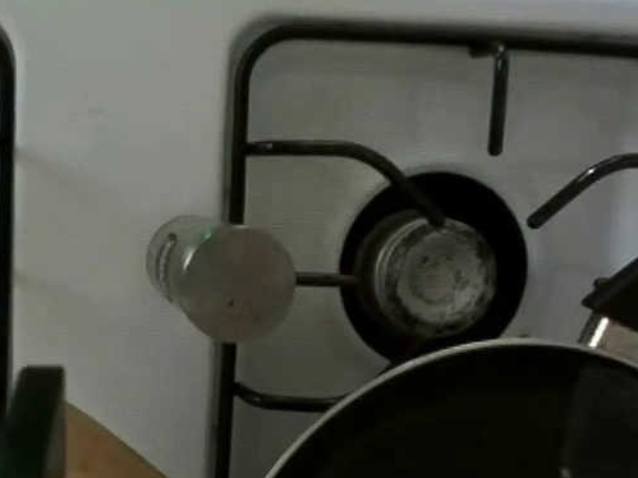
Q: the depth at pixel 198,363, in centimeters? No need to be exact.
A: roughly 44 centimeters
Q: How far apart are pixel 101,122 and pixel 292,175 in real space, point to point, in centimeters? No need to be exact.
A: roughly 10 centimeters
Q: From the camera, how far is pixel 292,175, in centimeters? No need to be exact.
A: roughly 47 centimeters
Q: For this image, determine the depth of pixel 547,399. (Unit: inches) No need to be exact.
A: roughly 17 inches
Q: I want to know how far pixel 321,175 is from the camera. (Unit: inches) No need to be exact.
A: roughly 19 inches
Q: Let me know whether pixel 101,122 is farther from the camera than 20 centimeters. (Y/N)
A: Y
